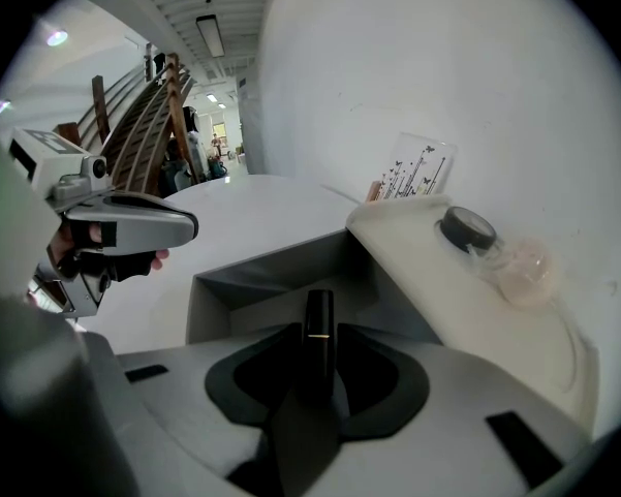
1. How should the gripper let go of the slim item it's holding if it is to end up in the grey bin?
Lower it into the bin, then open the jaws gently
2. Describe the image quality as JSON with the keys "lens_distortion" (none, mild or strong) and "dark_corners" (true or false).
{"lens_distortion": "strong", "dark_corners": true}
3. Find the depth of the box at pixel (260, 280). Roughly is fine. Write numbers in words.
One hundred twenty-three millimetres.
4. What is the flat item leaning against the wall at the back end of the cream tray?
A clear card or sheet with a plant and butterfly pattern
